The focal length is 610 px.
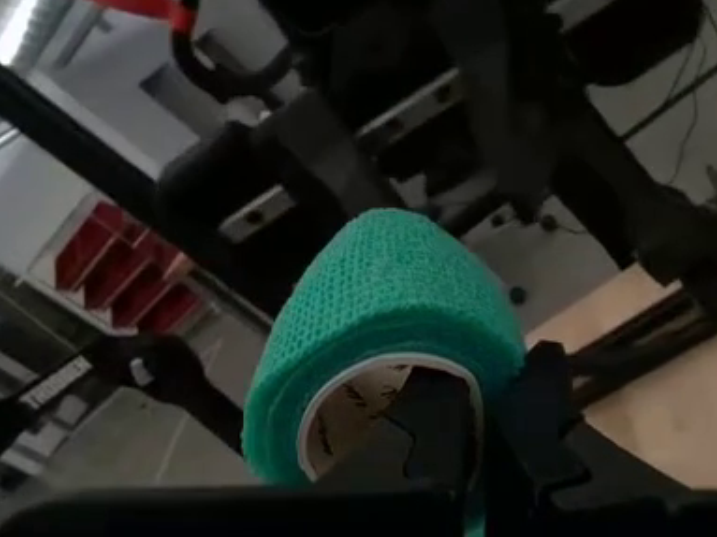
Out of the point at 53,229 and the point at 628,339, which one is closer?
the point at 628,339

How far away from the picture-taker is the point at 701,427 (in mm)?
584

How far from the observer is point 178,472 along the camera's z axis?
3957 millimetres

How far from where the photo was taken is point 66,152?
60.1cm

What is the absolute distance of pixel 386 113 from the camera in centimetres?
20.5

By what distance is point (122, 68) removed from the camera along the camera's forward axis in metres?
5.104

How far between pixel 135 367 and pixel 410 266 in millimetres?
766

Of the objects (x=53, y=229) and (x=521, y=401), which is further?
(x=53, y=229)

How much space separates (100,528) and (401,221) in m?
0.089

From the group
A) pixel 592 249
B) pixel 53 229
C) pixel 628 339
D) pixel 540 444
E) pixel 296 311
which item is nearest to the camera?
pixel 540 444

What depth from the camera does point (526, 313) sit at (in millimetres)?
2188

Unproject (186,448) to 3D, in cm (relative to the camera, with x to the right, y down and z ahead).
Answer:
(-113.1, 119.3, 412.7)

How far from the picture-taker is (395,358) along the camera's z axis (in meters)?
0.088

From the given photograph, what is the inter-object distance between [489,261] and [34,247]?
4.085m

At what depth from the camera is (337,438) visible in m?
0.095

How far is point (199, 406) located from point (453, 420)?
810mm

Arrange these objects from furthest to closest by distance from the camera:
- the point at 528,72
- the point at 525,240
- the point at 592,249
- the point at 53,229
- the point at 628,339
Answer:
the point at 53,229 → the point at 525,240 → the point at 592,249 → the point at 628,339 → the point at 528,72

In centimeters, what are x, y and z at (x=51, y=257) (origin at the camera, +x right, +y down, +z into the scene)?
(-252.6, -9.4, 522.4)

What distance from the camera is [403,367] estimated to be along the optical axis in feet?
0.297

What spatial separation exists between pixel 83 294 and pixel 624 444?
536.5 centimetres

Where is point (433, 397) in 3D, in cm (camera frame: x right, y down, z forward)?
(1.0, 1.7, 7.9)

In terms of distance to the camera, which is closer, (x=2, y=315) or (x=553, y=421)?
(x=553, y=421)

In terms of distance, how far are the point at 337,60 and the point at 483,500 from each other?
15.6 centimetres
